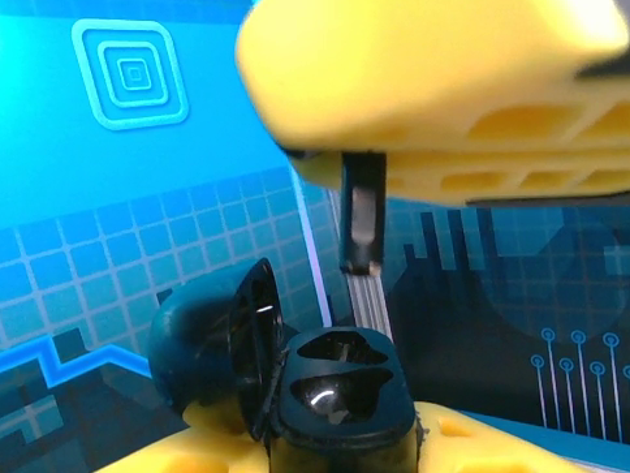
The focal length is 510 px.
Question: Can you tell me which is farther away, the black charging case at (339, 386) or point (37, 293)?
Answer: point (37, 293)

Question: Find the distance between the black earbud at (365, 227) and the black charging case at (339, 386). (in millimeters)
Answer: 25 millimeters

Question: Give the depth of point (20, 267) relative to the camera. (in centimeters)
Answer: 48.1 centimeters

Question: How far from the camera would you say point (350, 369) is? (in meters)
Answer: 0.074 meters

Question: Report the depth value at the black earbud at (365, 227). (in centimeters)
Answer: 6.3 centimeters

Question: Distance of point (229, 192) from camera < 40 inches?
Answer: yes

